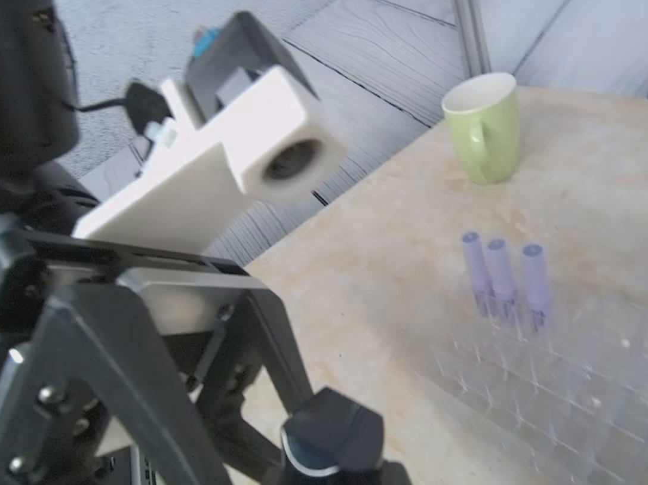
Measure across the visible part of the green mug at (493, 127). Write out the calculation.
Actual size ≈ 7.4 cm
Endpoints: (449, 131), (518, 125)
Size in the image = √((518 − 449)² + (131 − 125)²) = 69 px
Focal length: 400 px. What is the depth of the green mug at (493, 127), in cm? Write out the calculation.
Depth = focal length × actual size / size in the image = 400 × 7.4 / 69 = 42.9 cm
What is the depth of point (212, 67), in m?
0.128
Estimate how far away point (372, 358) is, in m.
0.381
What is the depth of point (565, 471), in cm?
25.9
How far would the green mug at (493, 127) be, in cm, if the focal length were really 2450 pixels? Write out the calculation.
Depth = focal length × actual size / size in the image = 2450 × 7.4 / 69 = 262.8 cm
